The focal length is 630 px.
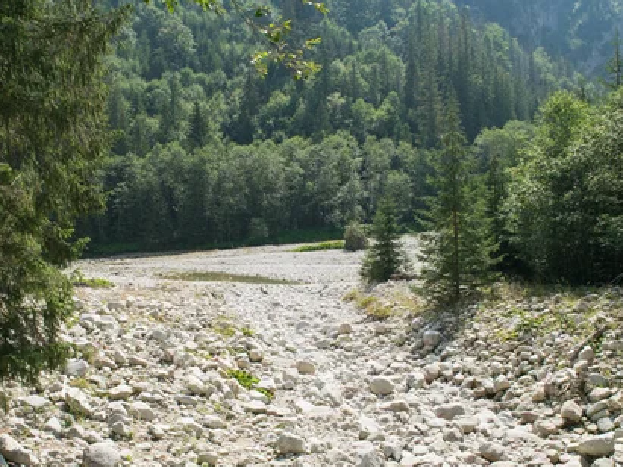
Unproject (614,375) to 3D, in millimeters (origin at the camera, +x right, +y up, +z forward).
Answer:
(5130, -2406, 10678)

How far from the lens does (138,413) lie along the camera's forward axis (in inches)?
353

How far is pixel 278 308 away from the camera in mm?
23954

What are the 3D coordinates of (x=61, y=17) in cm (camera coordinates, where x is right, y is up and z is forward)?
(-266, 229, 670)

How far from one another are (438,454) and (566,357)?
4.43 metres

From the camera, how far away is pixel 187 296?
890 inches

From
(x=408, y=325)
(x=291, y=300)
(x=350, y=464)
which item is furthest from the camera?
(x=291, y=300)

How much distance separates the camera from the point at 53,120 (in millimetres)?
6597

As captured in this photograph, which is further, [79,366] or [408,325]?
[408,325]

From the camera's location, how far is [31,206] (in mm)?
6661

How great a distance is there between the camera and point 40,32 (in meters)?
6.50

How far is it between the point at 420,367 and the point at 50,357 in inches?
380

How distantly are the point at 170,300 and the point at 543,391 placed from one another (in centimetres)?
1282

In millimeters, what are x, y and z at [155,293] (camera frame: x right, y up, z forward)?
(-5493, -2113, 21897)

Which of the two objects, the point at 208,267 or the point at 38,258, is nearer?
the point at 38,258

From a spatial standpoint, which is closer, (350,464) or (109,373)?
(350,464)

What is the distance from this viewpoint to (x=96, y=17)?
688cm

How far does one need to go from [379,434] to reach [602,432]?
3238 millimetres

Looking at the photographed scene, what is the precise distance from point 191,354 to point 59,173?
20.4ft

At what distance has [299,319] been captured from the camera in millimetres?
21454

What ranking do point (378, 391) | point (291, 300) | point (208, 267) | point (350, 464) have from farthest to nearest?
point (208, 267) → point (291, 300) → point (378, 391) → point (350, 464)

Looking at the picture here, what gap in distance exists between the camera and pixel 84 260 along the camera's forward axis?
74758mm

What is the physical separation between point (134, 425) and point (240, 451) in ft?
5.06
